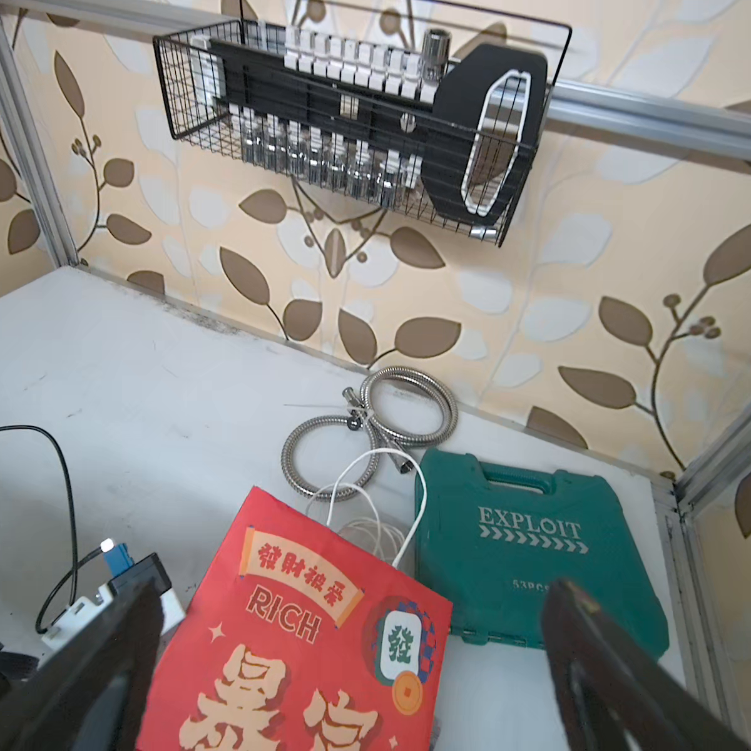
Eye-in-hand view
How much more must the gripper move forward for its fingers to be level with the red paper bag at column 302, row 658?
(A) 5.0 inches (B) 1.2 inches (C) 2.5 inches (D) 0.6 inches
(A)
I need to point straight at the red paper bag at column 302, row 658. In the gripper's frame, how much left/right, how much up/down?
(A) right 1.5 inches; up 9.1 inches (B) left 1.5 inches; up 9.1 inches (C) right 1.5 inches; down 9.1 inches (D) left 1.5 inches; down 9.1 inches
(D)
